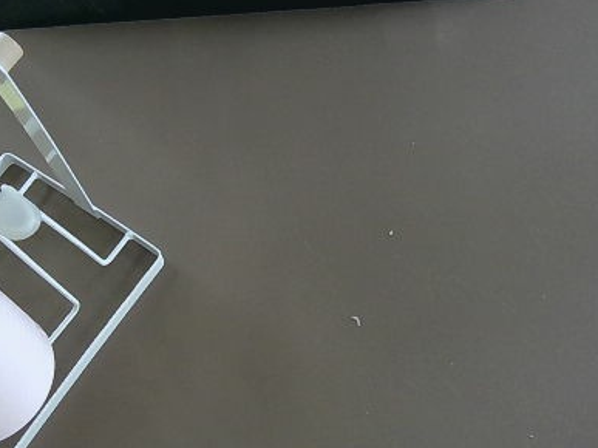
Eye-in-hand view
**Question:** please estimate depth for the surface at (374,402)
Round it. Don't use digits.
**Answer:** Forty-four centimetres.

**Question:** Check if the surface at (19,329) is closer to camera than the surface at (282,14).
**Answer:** Yes.

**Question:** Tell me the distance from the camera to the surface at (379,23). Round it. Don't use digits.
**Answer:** Fifty-four centimetres.

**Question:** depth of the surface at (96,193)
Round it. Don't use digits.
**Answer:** Forty-eight centimetres.

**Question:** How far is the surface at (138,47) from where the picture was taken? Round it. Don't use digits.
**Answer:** Fifty-two centimetres.

